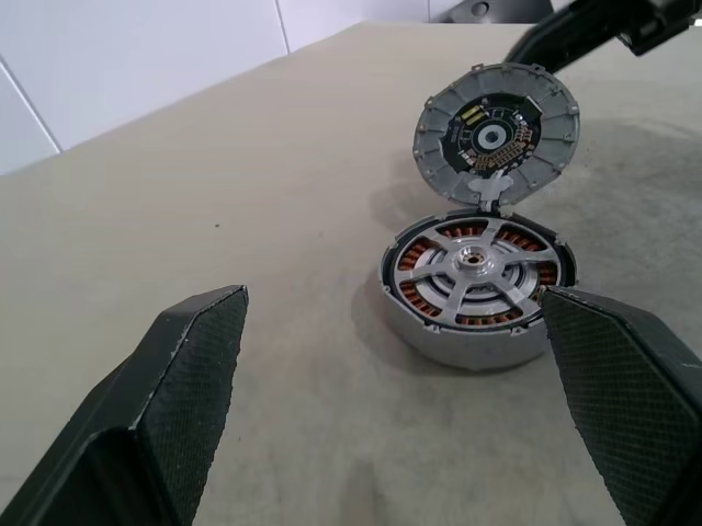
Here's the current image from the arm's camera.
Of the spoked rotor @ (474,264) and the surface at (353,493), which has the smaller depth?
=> the surface at (353,493)
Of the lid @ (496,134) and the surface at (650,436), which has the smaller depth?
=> the surface at (650,436)
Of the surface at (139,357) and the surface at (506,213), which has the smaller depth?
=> the surface at (139,357)
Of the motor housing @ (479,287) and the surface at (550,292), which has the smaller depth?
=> the surface at (550,292)
